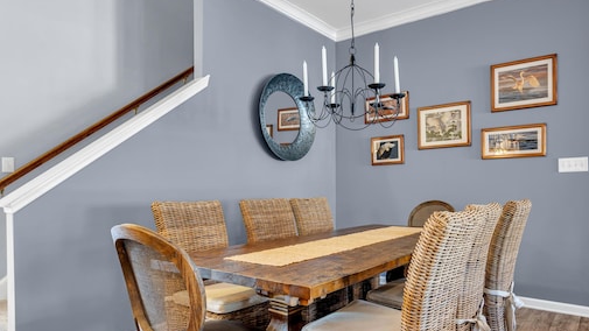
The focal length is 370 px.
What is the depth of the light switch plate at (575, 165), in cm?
301.6
